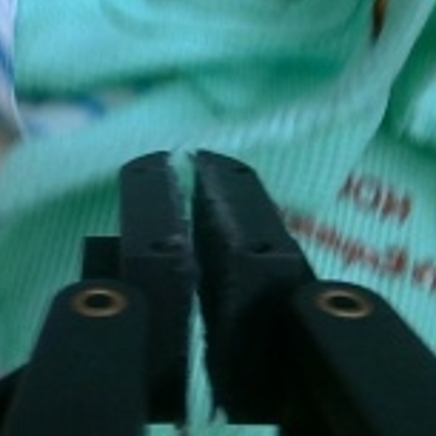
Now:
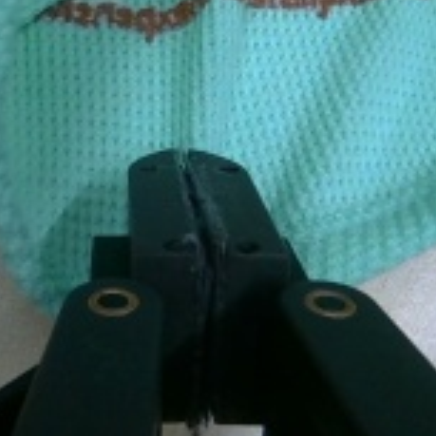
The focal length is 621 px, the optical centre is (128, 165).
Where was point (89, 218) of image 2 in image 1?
hidden
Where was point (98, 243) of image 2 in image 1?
on the gripper
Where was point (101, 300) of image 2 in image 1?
on the gripper
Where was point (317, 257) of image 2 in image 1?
hidden
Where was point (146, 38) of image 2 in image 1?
hidden
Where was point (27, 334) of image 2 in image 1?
hidden
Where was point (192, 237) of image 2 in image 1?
on the gripper
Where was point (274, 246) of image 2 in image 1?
on the gripper
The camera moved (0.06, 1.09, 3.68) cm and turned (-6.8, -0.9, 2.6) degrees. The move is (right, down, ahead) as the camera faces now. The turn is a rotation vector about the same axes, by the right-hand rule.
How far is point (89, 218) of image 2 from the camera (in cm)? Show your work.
Same point in image 1: hidden, so can't triangulate
Depth by eye ≈ 9.6 cm
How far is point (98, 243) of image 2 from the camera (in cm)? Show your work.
Same point in image 1: it moves with the camera, so can't triangulate
Depth by eye ≈ 8.5 cm
